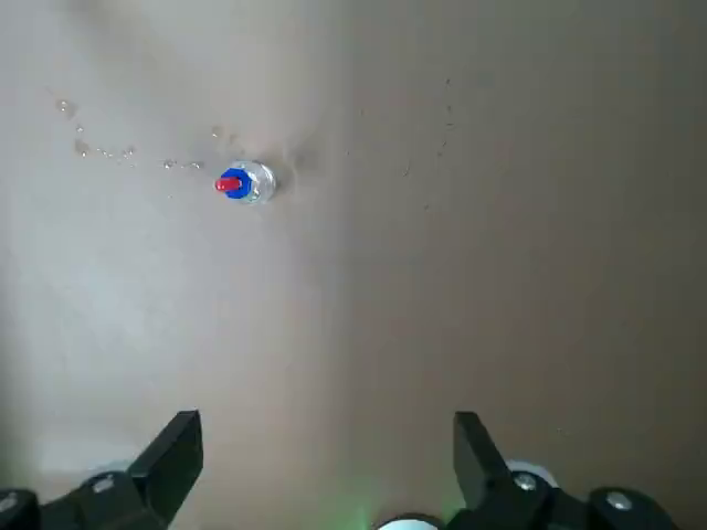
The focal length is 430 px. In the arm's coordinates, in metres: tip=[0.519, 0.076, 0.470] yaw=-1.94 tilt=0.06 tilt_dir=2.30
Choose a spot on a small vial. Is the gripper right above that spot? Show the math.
Small vial: at (246, 182)
Spot straight below the gripper: (358, 250)
Gap right in the image ~ -0.127 m
Gap up in the image ~ 0.095 m
Image right, in the arm's axes = (cos(yaw), sin(yaw)) = (cos(-1.94), sin(-1.94)) = (-0.361, -0.933)
Image up, in the arm's axes = (-sin(yaw), cos(yaw)) = (0.933, -0.361)
Move = gap right * image right + gap up * image up = -0.127 * (-0.361, -0.933) + 0.095 * (0.933, -0.361) = (0.134, 0.084) m
New position = tip + move = (0.519, 0.076) + (0.134, 0.084) = (0.653, 0.160) m
Distance to move = sqrt(0.134**2 + 0.084**2) = 0.158 m
Lined up (within 0.02 m)? 0.158 >= 0.02, so no
